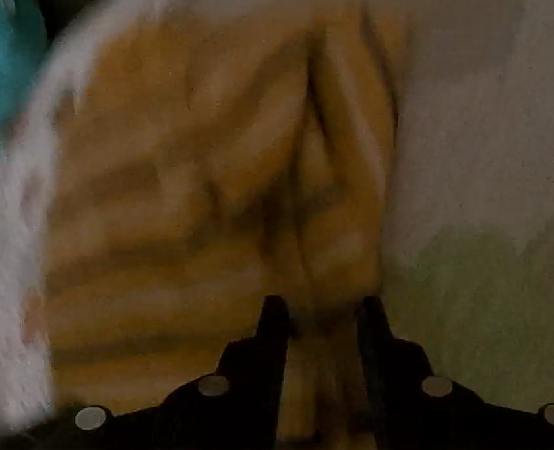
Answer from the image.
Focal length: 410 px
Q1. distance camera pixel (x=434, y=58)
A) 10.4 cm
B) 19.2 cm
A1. B

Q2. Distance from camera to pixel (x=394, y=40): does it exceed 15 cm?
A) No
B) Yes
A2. B

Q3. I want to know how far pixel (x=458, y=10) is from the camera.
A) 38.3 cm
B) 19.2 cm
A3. B

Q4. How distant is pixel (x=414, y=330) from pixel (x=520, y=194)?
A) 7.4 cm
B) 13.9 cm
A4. A

